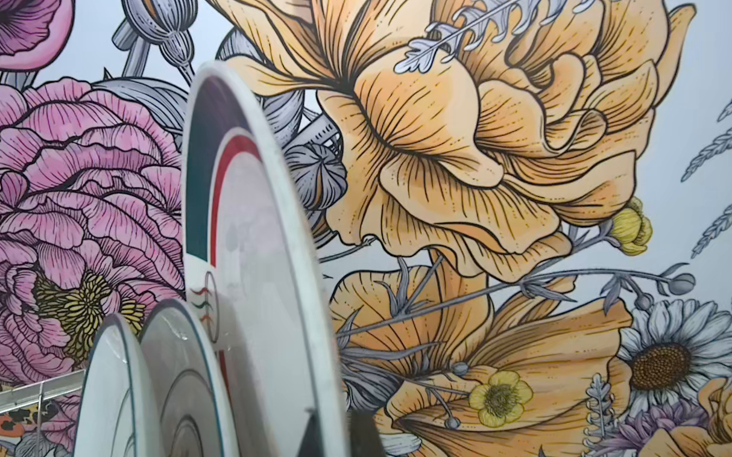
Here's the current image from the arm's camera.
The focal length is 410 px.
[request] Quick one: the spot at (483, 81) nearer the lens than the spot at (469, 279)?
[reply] Yes
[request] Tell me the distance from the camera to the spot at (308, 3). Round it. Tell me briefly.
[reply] 25 cm or so.
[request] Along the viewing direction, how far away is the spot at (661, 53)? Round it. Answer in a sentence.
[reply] It's about 28 cm away.
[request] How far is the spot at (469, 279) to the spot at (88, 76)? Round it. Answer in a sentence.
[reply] I'd say 32 cm.
